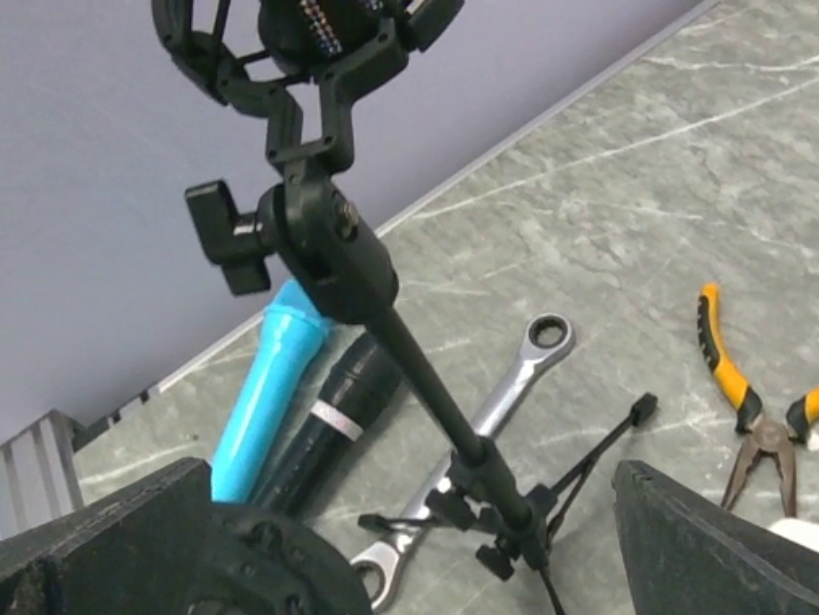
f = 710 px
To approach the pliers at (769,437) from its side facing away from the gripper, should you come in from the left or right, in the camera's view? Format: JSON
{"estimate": "right"}
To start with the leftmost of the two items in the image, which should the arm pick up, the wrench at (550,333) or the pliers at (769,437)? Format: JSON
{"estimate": "the wrench"}
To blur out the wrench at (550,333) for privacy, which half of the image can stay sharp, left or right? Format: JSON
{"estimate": "left"}
